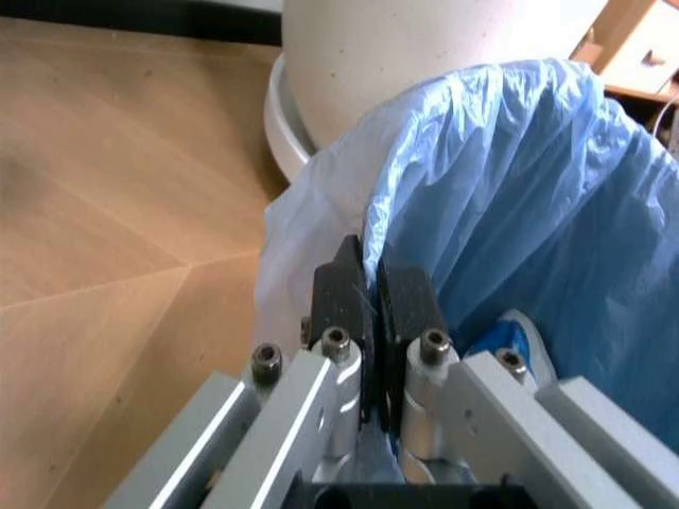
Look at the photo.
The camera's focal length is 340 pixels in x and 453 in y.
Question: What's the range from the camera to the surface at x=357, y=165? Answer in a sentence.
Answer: Relative to the camera, the surface at x=357, y=165 sits at a depth of 6.0 inches.

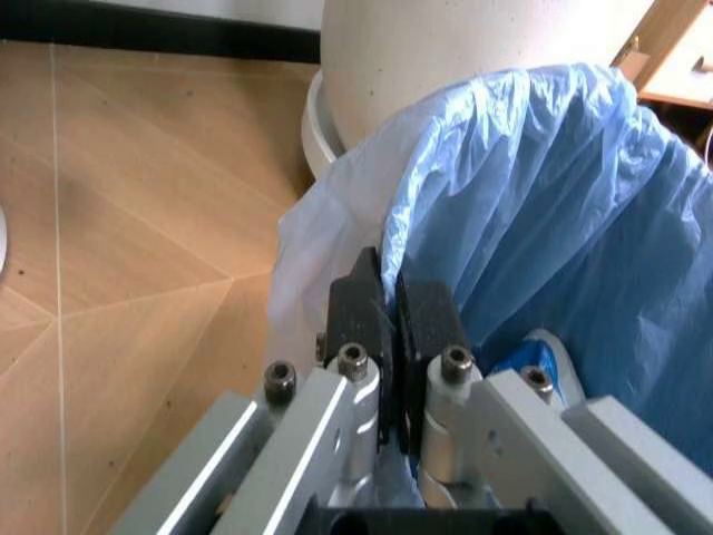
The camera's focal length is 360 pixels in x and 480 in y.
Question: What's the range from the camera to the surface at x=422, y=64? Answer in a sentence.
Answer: Relative to the camera, the surface at x=422, y=64 sits at a depth of 16.0 inches.

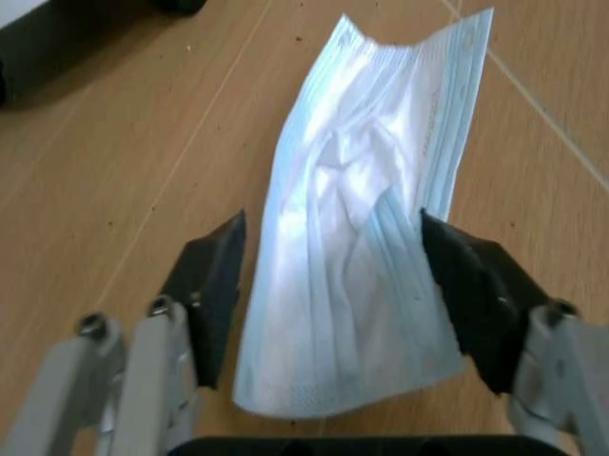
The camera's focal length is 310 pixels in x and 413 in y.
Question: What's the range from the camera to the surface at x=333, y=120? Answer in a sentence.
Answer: Relative to the camera, the surface at x=333, y=120 sits at a depth of 7.1 inches.

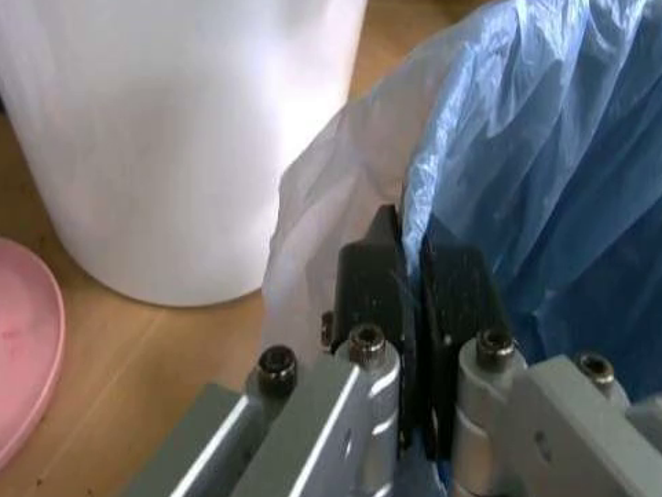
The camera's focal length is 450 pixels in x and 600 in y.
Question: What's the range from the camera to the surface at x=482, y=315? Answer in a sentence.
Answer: Relative to the camera, the surface at x=482, y=315 sits at a depth of 3.7 inches.

